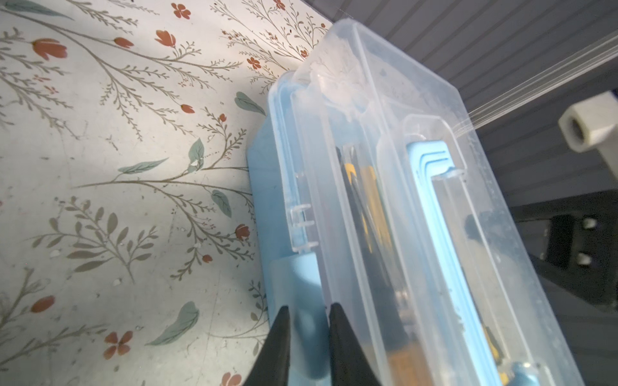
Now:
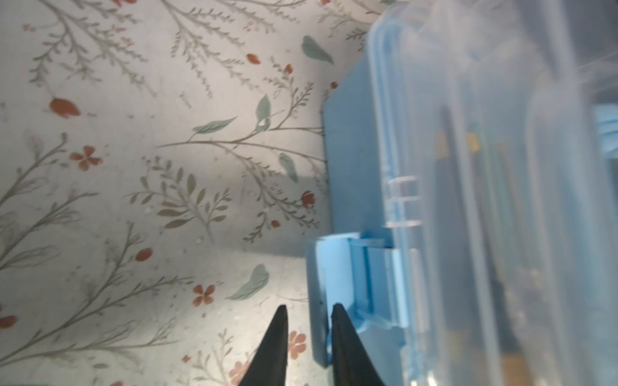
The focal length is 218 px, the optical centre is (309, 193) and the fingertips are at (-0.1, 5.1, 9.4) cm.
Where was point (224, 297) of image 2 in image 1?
[144, 343]
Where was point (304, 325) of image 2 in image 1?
[239, 364]
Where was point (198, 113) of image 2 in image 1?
[126, 155]
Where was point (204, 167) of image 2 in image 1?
[129, 206]
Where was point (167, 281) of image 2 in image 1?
[71, 332]
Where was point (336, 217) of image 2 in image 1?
[262, 248]
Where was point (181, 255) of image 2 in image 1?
[93, 300]
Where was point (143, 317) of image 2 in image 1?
[32, 382]
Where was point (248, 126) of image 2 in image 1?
[179, 166]
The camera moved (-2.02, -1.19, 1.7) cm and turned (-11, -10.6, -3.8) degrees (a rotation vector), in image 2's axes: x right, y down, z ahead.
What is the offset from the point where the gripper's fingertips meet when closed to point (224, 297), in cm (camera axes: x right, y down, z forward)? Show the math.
Match in image 1: (144, 343)
Lens distortion: small
Without the rotation = (144, 343) rotated by (11, 10.6, 3.8) degrees = (205, 269)
Disparity in y = 269 - 297 = -28 px
Pixels from centre = 269 - 193 = 76 px
Depth = (focal length * move down - pixels from centre * move ahead) / disparity = (218 * (-1.19) - 76 * 1.7) / (-28) = (-259.42 - 129.2) / (-28) = -388.62 / (-28) = 13.9 cm
Right of the camera ~ -5.4 cm
Down from the camera ~ 6.2 cm
Offset = (right, down, depth) - fingertips = (-5.4, 6.2, 13.9) - (-0.1, 5.1, 9.4) = (-5.3, 1.1, 4.5) cm
Would closing now pinch that exact spot? no
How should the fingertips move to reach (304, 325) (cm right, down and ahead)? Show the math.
Match in image 1: (239, 364)
Lens distortion: small
Without the rotation = (239, 364) rotated by (11, 10.6, 3.8) degrees = (279, 297)
Disparity in y = 297 - 325 = -28 px
Pixels from centre = 297 - 193 = 104 px
Depth = (focal length * move down - pixels from centre * move ahead) / disparity = (218 * (-1.19) - 104 * 1.7) / (-28) = (-259.42 - 176.8) / (-28) = -436.22 / (-28) = 15.6 cm
Right of the camera ~ -0.4 cm
Down from the camera ~ 8.9 cm
Offset = (right, down, depth) - fingertips = (-0.4, 8.9, 15.6) - (-0.1, 5.1, 9.4) = (-0.3, 3.8, 6.2) cm
Would closing now pinch that exact spot? no
